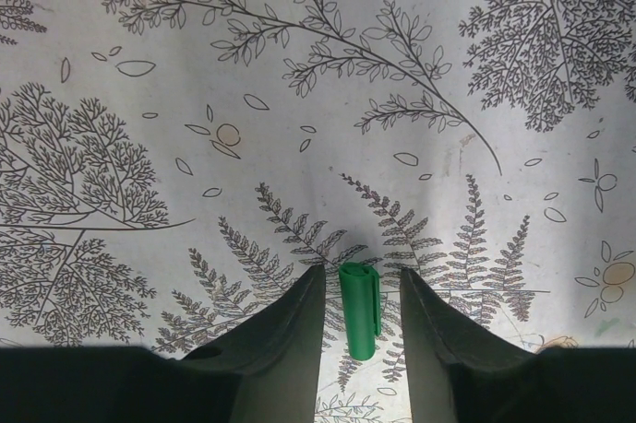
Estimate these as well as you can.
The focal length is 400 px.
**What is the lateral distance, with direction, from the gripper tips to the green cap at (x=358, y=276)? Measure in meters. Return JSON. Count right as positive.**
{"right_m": -0.002}

